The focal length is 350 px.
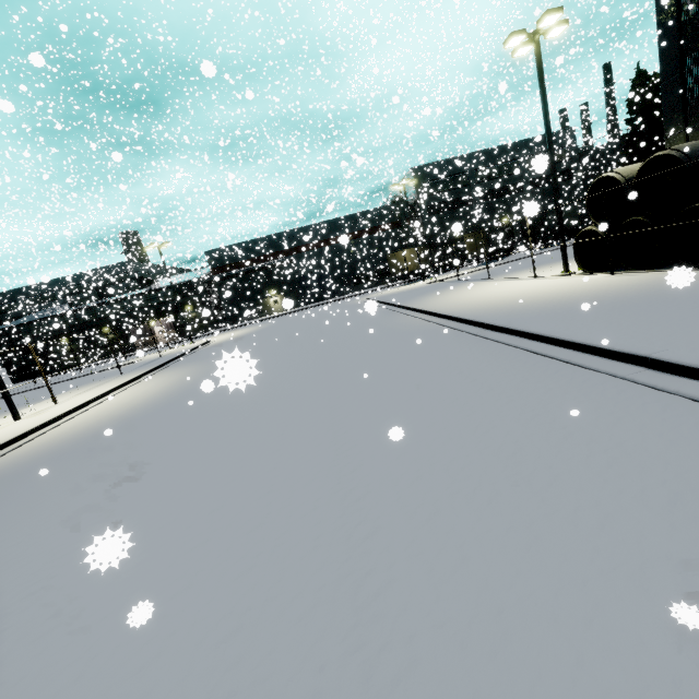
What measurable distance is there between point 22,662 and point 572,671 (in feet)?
14.2

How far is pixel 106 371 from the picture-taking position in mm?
29516

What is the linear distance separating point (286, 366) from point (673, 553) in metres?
11.3

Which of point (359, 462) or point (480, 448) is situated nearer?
point (480, 448)

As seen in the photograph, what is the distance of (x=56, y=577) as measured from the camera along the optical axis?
13.4 feet

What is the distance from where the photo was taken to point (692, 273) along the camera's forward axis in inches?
86.2

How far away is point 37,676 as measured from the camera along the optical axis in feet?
9.39

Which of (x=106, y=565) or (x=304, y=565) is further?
(x=304, y=565)

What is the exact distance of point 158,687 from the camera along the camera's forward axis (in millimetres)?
2527

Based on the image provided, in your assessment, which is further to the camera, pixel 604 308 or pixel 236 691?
pixel 604 308

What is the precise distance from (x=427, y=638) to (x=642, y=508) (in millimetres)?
2116

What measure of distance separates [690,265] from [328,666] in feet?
47.4

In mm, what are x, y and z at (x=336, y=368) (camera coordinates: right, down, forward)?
(-376, 572, 10461)

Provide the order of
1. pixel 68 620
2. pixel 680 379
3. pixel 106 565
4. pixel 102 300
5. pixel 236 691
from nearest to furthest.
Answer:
pixel 106 565 < pixel 236 691 < pixel 68 620 < pixel 680 379 < pixel 102 300

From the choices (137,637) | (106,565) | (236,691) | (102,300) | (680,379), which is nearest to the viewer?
(106,565)

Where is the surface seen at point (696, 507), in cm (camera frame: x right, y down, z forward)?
(281, 128, 283)

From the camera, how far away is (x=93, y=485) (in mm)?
6520

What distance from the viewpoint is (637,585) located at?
236 centimetres

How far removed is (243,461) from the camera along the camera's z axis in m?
5.87

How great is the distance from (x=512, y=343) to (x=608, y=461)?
487cm

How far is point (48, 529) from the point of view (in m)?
5.32

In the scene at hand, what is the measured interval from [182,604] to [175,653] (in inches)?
19.0

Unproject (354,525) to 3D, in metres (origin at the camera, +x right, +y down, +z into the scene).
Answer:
(0.05, 1.83, 3.63)
